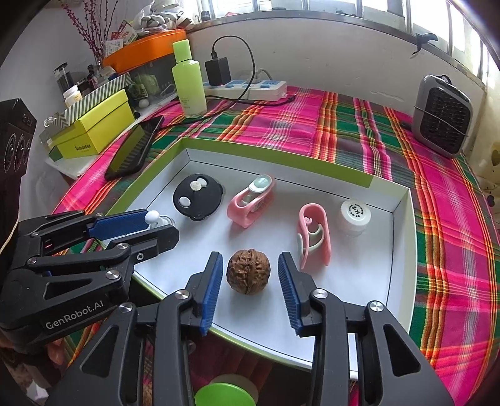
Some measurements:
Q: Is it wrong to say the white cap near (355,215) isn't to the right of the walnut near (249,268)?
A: Yes.
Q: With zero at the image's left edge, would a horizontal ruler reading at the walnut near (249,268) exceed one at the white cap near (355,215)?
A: No.
